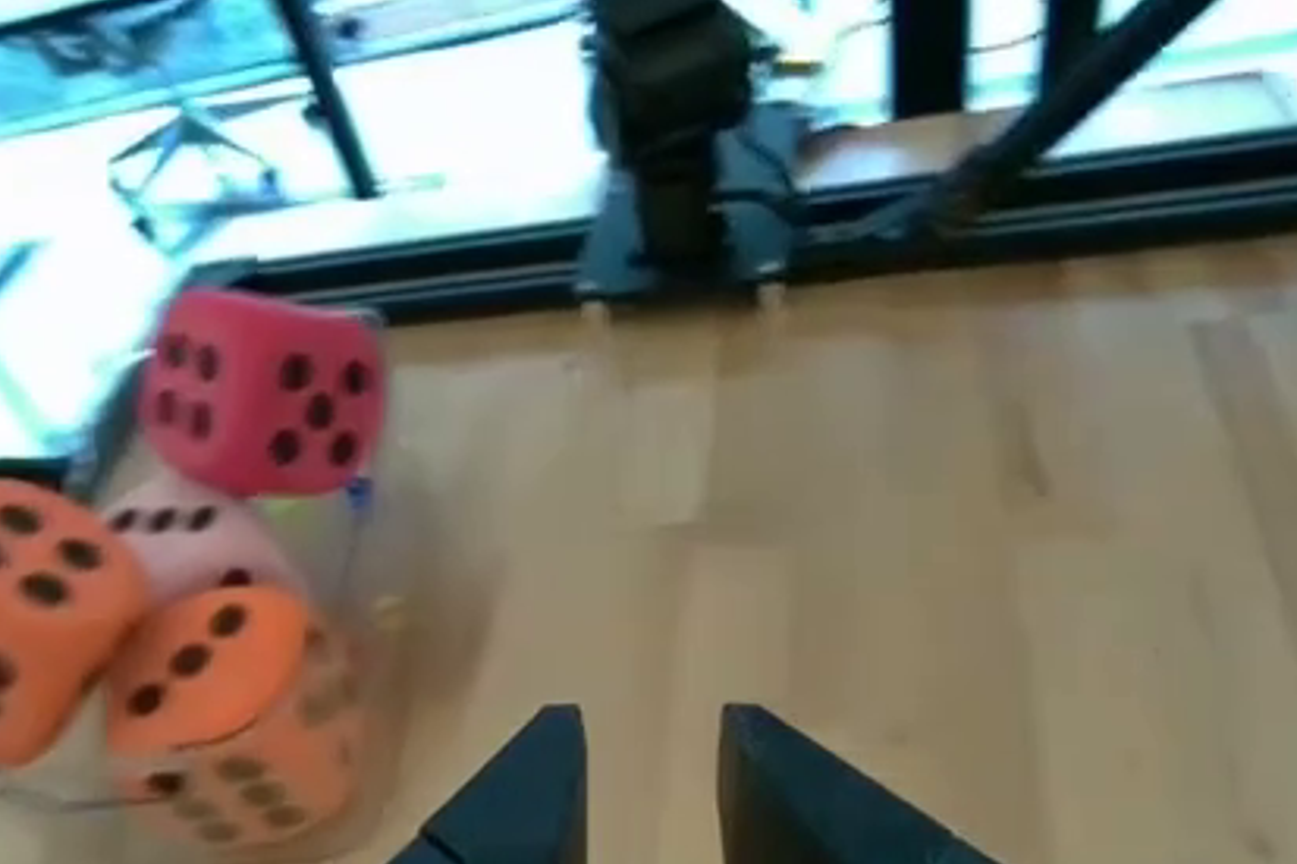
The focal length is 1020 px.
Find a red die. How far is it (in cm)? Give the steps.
Position in the image: (265, 372)
Opposite edges: (146, 377), (381, 420)
Size in the image = √((381 − 146)² + (420 − 377)²) = 239 px
Actual size ≈ 10.7 cm
Distance from the camera = focal length × actual size / size in the image = 1020 × 10.7 / 239 = 45.7 cm
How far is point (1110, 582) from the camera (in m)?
0.440
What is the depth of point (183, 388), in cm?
45.1
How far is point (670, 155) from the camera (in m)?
0.583
